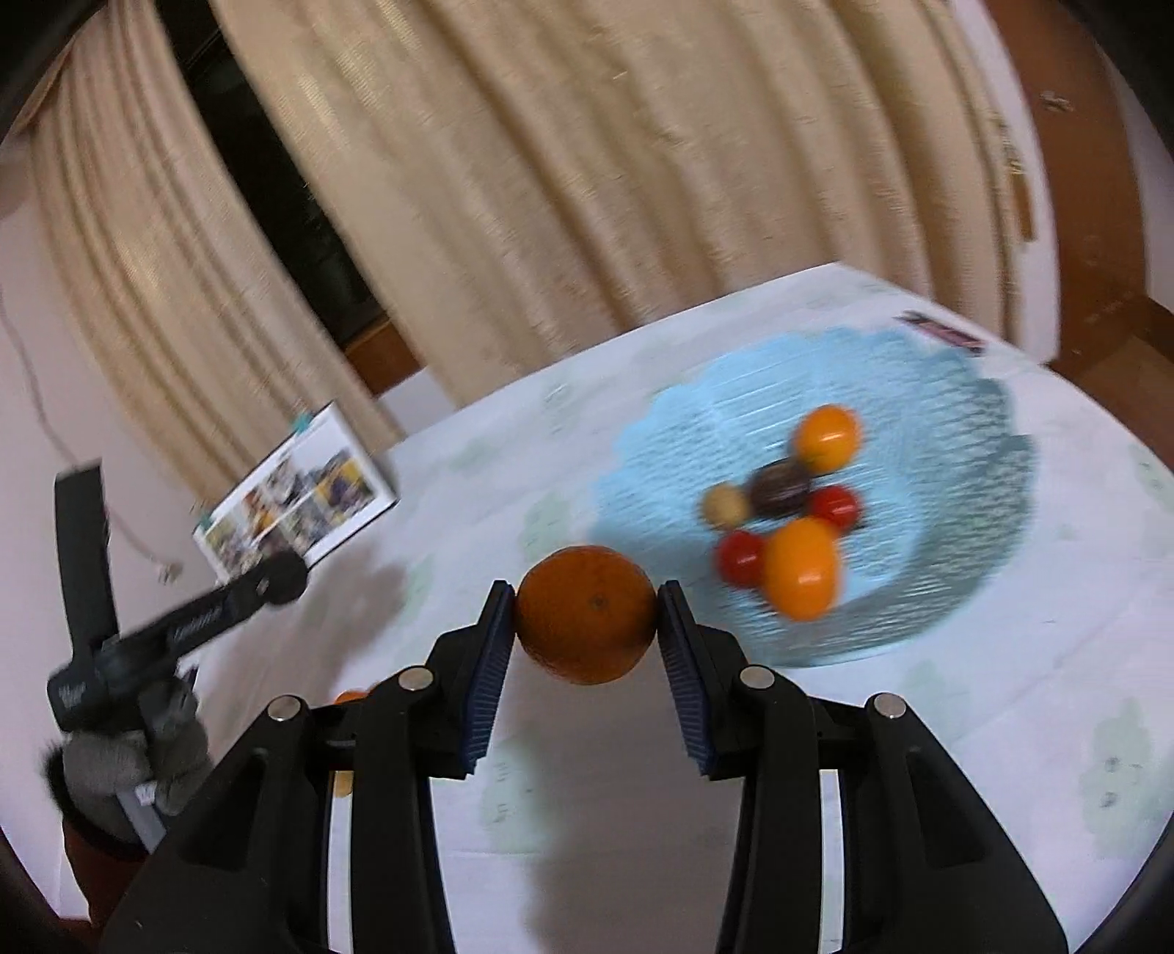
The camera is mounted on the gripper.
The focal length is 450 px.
[request] How wide is the orange fruit at (585, 614), for grasping purposes? Measure in millimeters. A rough figure will do. Answer in a sentence.
[reply] I'd put it at 38 mm.
[request] How far is the orange fruit at (585, 614) from me, looking through this camera? Measure in millimeters. A rough figure will do. Tell me briefly.
[reply] About 110 mm from the camera.
[request] What is the direct line distance between the light blue lattice fruit basket at (943, 478) and the orange fruit at (585, 614)? Measure in millimeters. A rough figure will do. Tell me briefly.
[reply] Somewhere around 192 mm.
